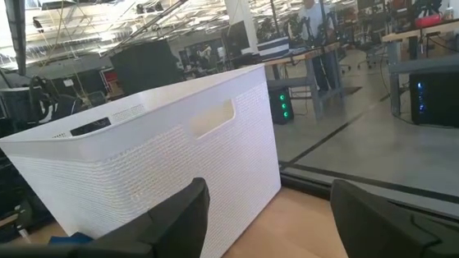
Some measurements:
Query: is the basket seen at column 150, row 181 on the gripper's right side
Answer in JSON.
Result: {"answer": false}
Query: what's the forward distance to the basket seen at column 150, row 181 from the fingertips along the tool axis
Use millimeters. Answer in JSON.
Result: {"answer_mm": 146}
